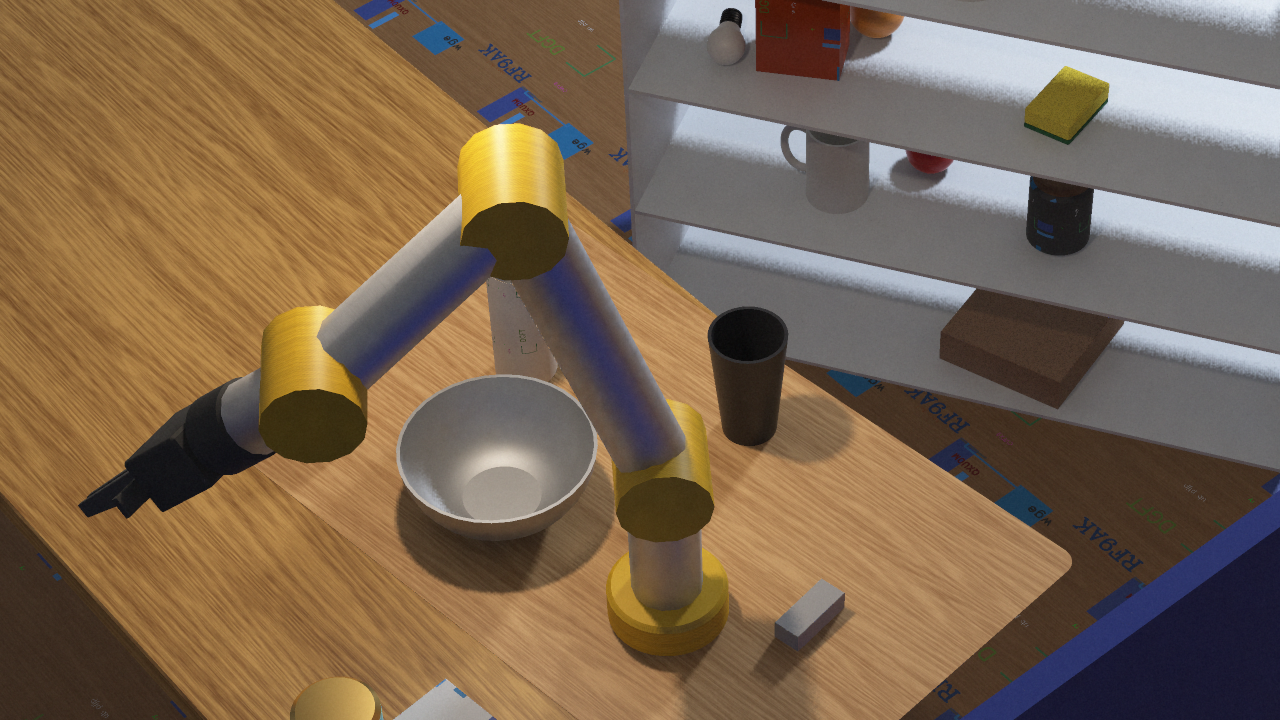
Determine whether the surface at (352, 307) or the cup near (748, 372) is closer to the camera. The surface at (352, 307)
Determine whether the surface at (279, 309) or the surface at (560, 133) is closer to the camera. The surface at (279, 309)
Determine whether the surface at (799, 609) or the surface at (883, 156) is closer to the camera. The surface at (799, 609)
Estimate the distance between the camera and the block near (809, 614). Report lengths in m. About 2.33 m
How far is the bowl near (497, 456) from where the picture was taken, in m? About 2.48 m
